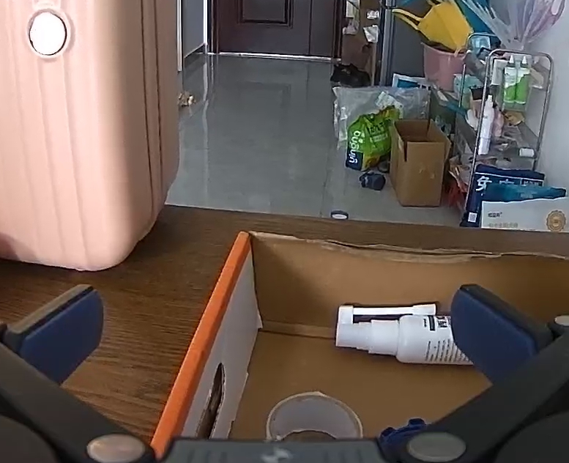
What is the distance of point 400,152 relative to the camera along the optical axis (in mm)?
2150

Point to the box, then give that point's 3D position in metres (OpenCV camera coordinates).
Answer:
(200,369), at (-0.034, 0.057, 0.217)

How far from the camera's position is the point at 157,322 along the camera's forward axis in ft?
1.13

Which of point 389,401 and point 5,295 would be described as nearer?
point 389,401

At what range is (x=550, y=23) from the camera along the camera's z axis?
1.74m

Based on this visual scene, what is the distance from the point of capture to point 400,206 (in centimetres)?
219.0

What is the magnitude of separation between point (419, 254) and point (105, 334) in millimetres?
197

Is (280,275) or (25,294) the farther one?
(25,294)

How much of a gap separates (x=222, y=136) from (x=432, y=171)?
1.27 m

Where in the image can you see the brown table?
[149, 253]

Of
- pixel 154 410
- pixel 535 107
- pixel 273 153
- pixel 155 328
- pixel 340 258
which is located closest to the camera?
pixel 154 410

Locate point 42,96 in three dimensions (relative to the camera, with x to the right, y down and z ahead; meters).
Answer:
(-0.147, -0.078, 0.301)

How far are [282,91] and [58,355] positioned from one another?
369.5cm

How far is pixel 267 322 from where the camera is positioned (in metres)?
0.34

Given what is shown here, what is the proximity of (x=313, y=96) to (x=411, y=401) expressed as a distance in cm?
345.9

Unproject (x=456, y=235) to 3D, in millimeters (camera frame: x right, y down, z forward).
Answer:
(147, 6, 455)

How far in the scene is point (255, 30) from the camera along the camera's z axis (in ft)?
14.52

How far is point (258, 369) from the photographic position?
1.021ft

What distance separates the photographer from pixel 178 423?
187 millimetres
